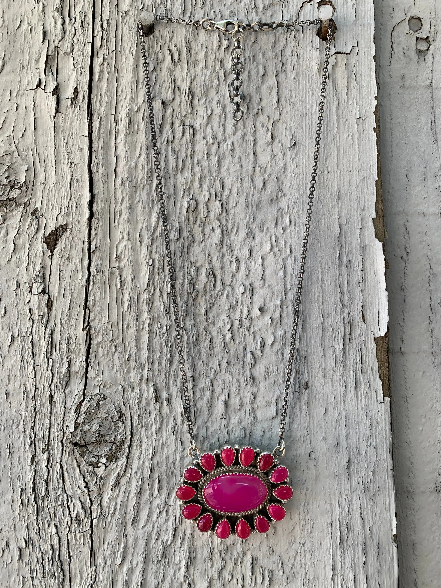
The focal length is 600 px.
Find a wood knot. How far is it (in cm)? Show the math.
Pixel: (99, 431)
Edges: (97, 467), (100, 392)
Size in pixels = √((100 - 97)² + (467 - 392)²) = 75 px
Physical size ≈ 3.3 cm
Depth = focal length × physical size / size in pixels = 600 × 3.3 / 75 = 26.4 cm
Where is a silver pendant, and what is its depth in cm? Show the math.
Pixel: (234, 491)
Edges: (177, 496), (290, 487)
Size in pixels = √((290 - 177)² + (496 - 487)²) = 113 px
Physical size ≈ 4.8 cm
Depth = focal length × physical size / size in pixels = 600 × 4.8 / 113 = 25.5 cm
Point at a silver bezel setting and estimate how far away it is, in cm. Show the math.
Pixel: (234, 471)
Edges: (197, 488), (271, 488)
Size in pixels = 271 - 197 = 74 px
Physical size ≈ 3.2 cm
Depth = focal length × physical size / size in pixels = 600 × 3.2 / 74 = 25.9 cm
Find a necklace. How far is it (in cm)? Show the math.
Pixel: (237, 469)
Edges: (237, 20), (237, 535)
Size in pixels = 535 - 20 = 515 px
Physical size ≈ 21.9 cm
Depth = focal length × physical size / size in pixels = 600 × 21.9 / 515 = 25.5 cm
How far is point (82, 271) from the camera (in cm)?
27.1
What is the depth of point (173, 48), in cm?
27.8
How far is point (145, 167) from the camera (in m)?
0.276
